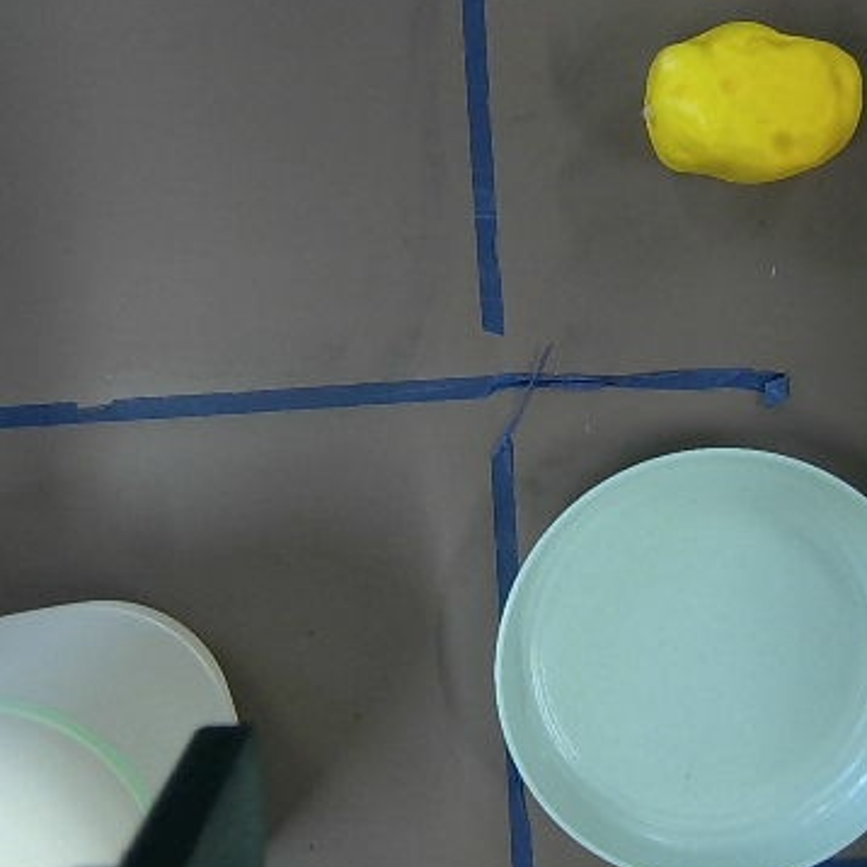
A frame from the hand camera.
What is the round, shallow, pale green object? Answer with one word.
Plate
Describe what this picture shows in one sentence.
A lumpy yellow object, a pale green round dish and a partly visible white item sit on a grey-brown surface marked with strips of blue tape, with a dark gripper part at the bottom edge.
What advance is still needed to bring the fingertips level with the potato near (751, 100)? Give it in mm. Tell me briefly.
Around 303 mm to go.
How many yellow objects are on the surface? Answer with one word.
One
